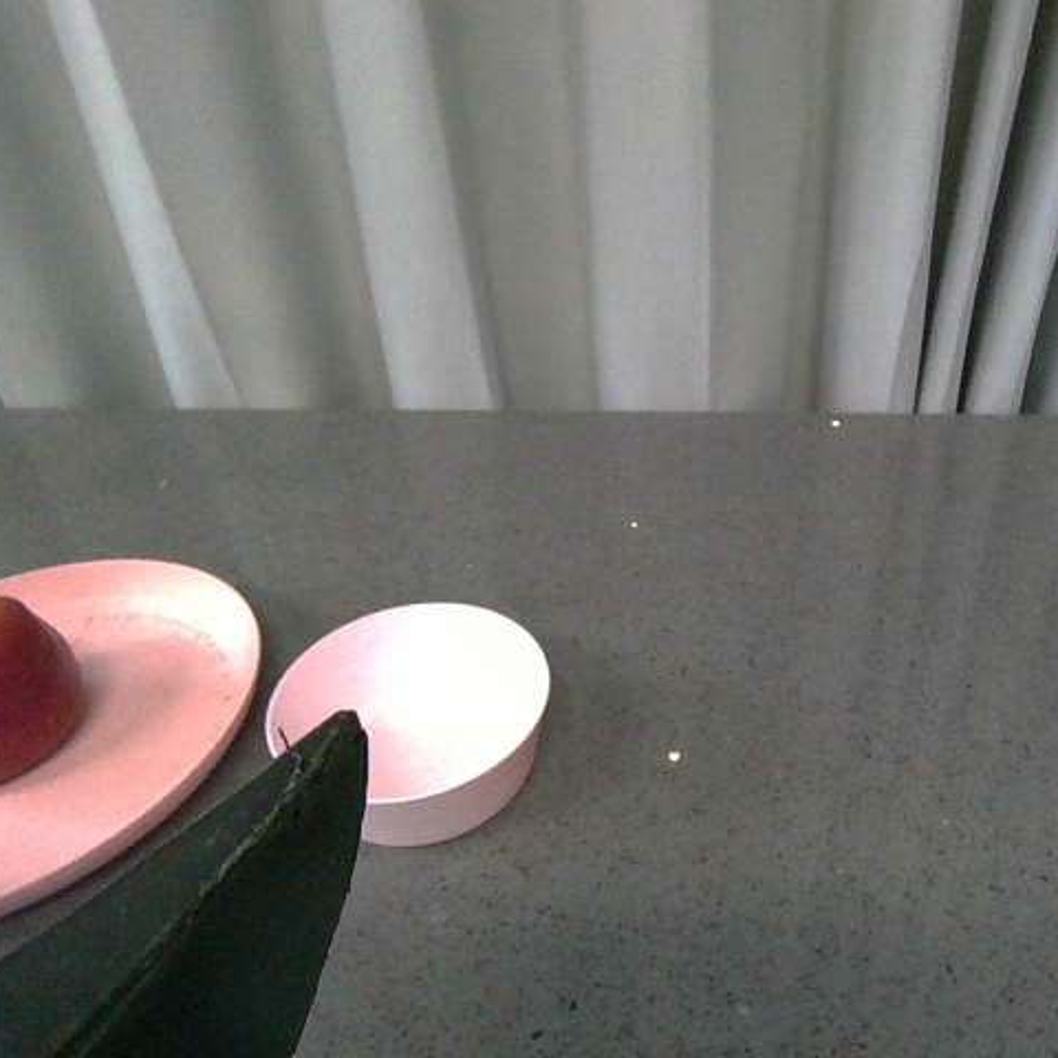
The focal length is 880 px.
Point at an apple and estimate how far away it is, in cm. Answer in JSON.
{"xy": [18, 682], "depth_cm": 38.2}
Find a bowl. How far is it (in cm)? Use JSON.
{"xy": [444, 682], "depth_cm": 43.9}
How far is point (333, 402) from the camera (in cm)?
77.5
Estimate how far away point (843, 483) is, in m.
0.634
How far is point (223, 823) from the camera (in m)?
0.079
